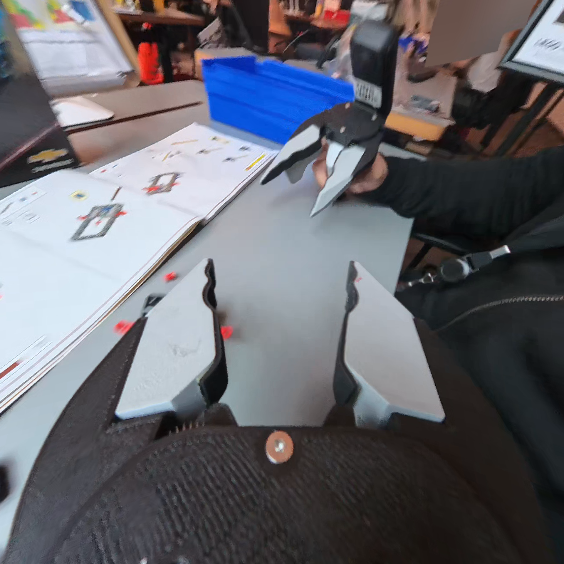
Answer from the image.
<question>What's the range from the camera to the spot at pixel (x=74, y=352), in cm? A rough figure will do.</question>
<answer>~18 centimetres</answer>
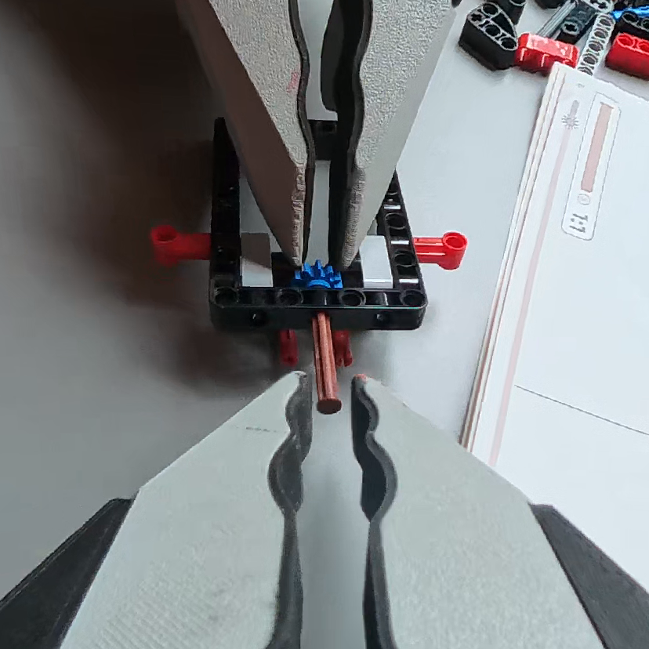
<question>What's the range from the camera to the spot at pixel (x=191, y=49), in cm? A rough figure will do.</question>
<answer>~25 centimetres</answer>
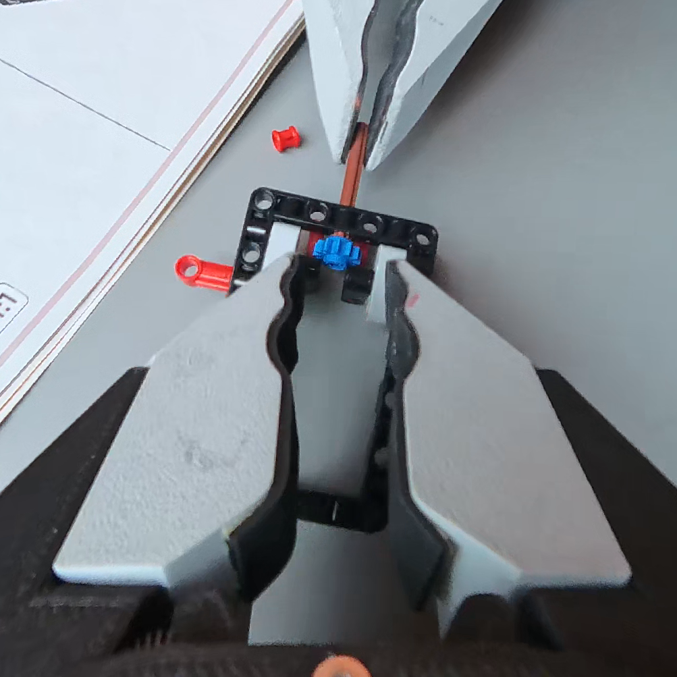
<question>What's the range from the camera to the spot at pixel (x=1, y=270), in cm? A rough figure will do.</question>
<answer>~17 centimetres</answer>
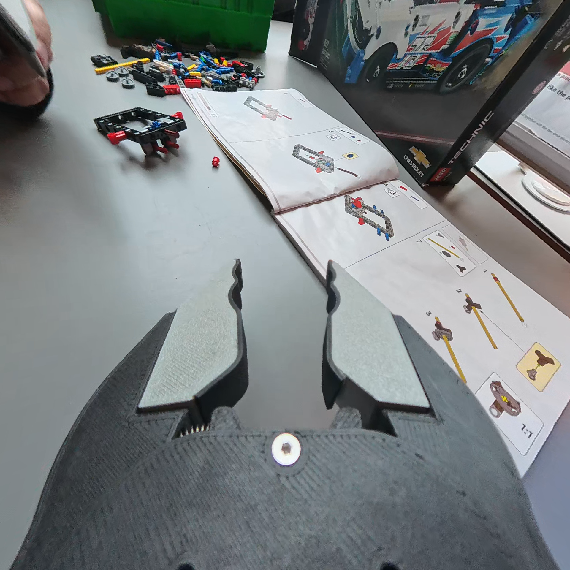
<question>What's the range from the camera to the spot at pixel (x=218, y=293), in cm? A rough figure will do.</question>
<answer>~10 centimetres</answer>
